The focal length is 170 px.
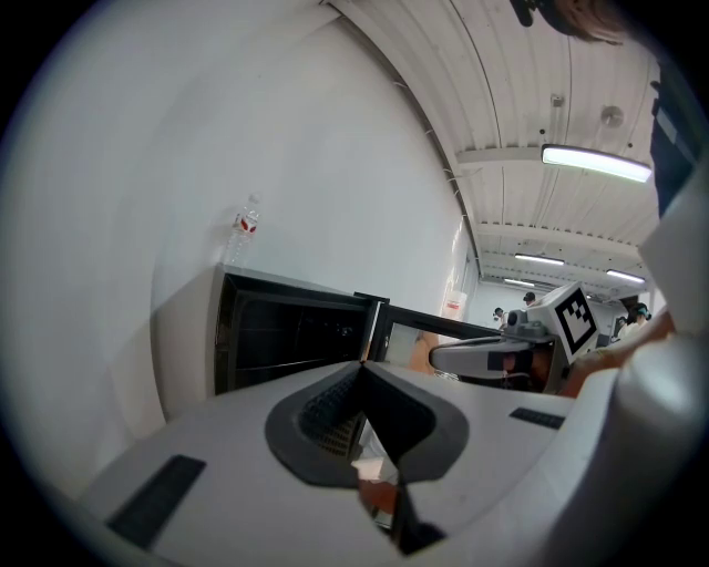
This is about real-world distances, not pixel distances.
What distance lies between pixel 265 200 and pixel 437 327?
26.19 inches

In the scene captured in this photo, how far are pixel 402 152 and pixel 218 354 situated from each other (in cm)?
147.1

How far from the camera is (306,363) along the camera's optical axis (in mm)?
375

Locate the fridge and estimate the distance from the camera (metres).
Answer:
(289, 327), 0.615 metres

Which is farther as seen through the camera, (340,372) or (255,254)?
(255,254)

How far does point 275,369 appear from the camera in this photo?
1.012 feet

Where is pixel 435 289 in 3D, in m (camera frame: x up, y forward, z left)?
(-0.091, 1.972, -0.980)

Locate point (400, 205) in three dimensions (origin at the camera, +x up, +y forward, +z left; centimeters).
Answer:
(54.8, 110.5, -30.5)

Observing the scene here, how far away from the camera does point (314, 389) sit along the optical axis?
68 mm

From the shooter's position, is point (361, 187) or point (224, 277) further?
point (361, 187)

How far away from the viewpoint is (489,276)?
5181 mm

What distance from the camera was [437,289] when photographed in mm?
2010

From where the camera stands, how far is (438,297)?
210.8cm

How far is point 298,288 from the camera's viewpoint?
29.7 cm

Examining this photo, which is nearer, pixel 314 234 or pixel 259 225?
pixel 259 225

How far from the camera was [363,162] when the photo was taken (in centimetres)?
79.5

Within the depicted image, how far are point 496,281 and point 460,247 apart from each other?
12.684 feet

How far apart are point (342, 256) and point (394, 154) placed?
84.1 cm
